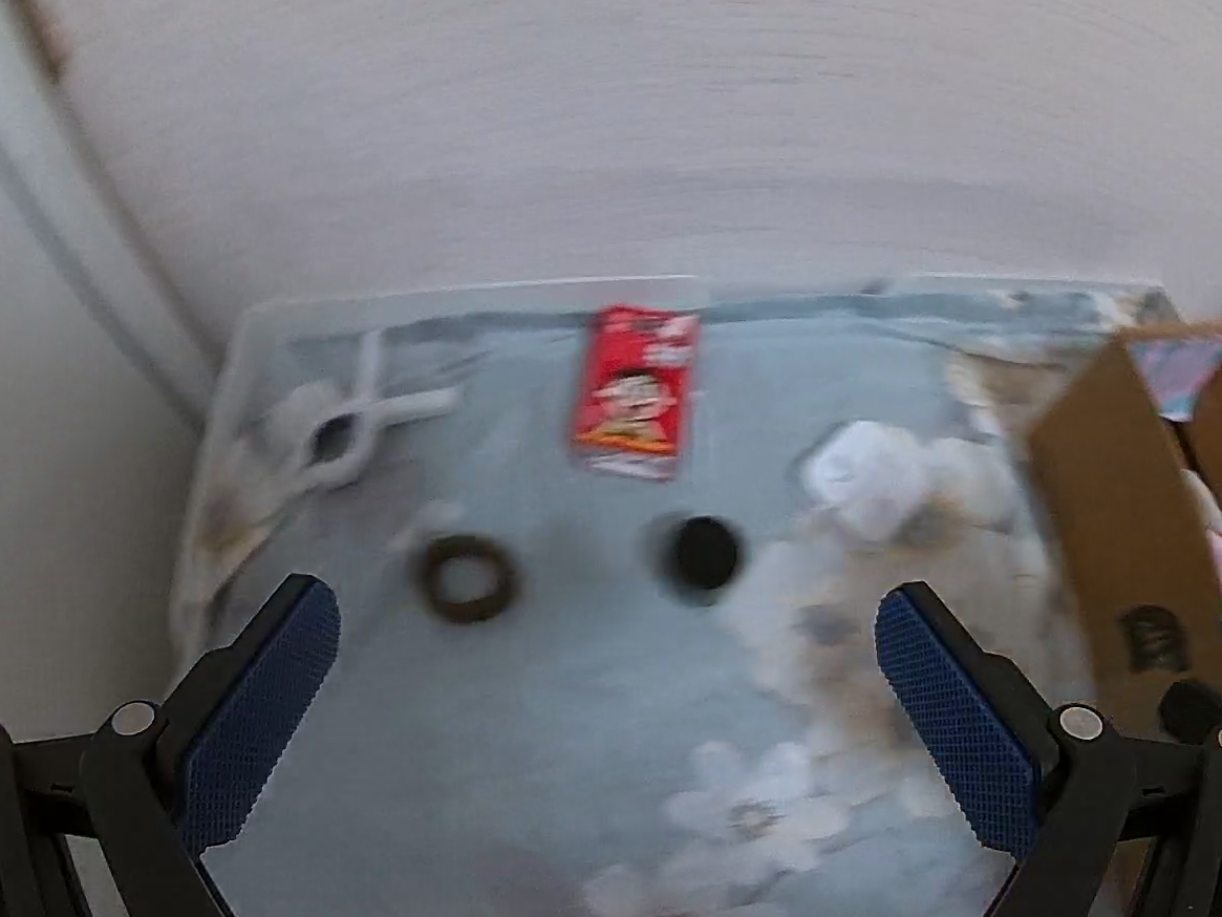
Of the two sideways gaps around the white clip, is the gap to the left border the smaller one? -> Yes.
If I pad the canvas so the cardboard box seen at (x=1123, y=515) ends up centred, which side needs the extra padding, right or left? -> Right.
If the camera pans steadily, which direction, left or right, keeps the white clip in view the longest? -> Left.
